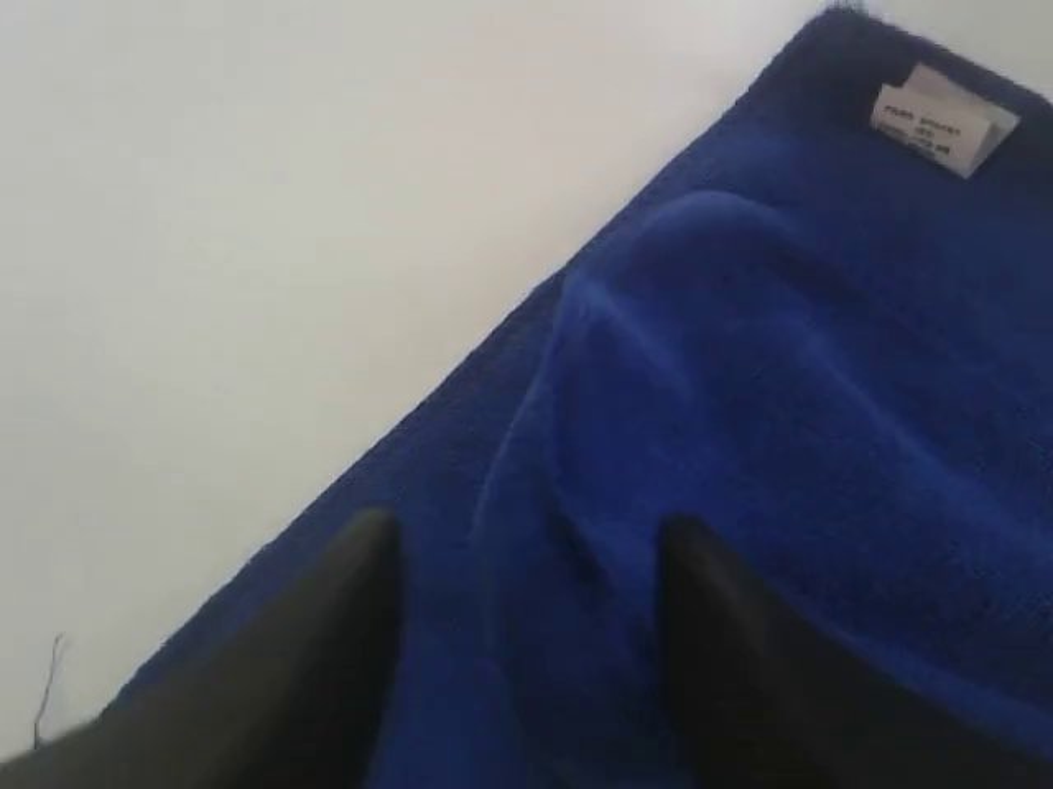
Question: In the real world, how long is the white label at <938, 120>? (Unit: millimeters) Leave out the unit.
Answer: 29

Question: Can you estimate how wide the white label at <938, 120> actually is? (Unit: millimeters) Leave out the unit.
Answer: 17

